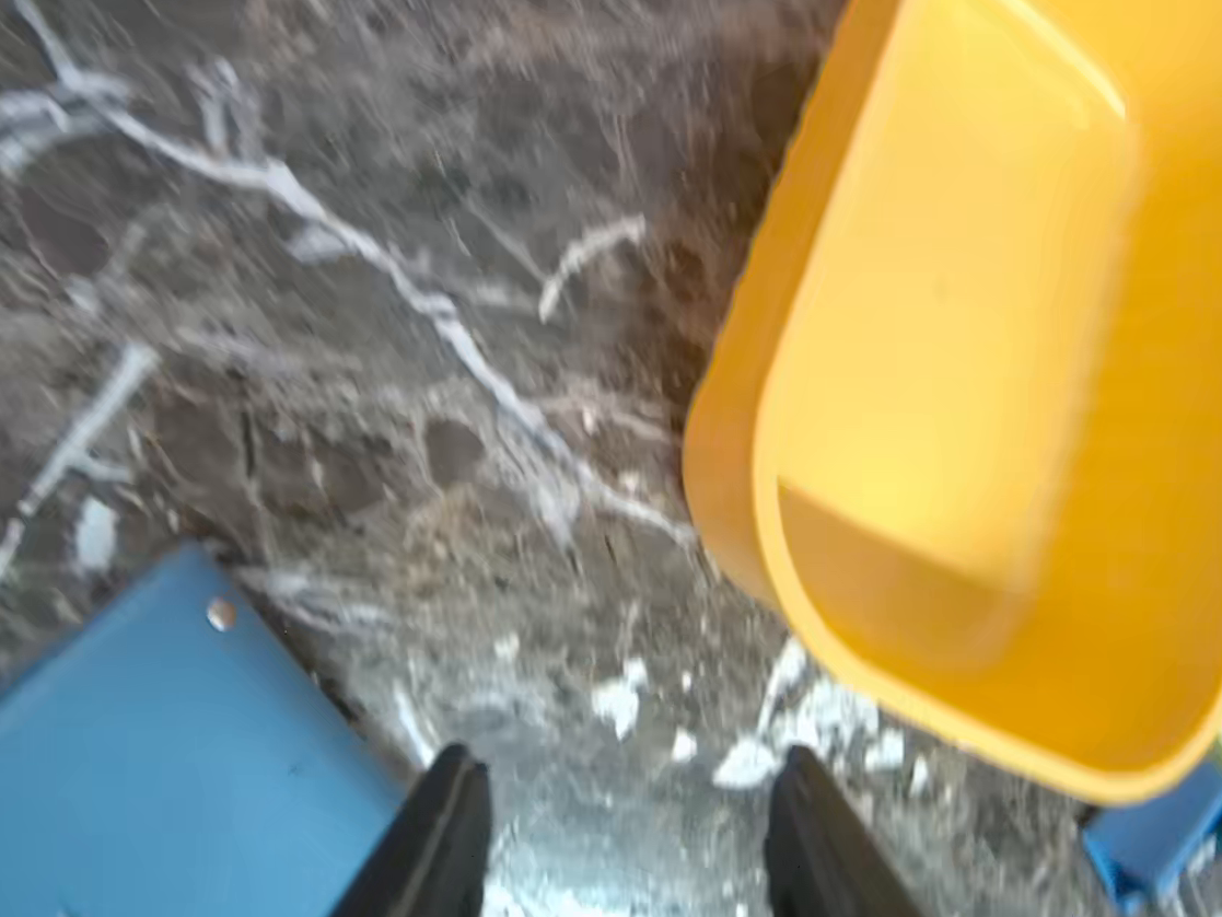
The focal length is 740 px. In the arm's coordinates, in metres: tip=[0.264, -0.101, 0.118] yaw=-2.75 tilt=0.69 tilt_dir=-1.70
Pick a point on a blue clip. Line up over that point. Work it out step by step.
Blue clip: pixel (1144, 840)
Spot straight below the gripper: (485, 616)
Gap right in the picture ≈ 0.224 m
Gap up in the picture ≈ -0.085 m
Picture right, in the arm's axes = (cos(yaw), sin(yaw)) = (cos(-2.75), sin(-2.75)) = (-0.924, -0.382)
Picture up, in the arm's axes = (-sin(yaw), cos(yaw)) = (0.382, -0.924)
Move = gap right * picture right + gap up * picture up = 0.224 * (-0.924, -0.382) + (-0.085) * (0.382, -0.924) = (-0.239, -0.007) m
Goal = tip + move = (0.264, -0.101) + (-0.239, -0.007) = (0.025, -0.108) m
Distance to move = sqrt((-0.239)^2 + (-0.007)^2) = 0.239 m
Lined up before the move (within 0.02 m)? 0.239 >= 0.02, so no
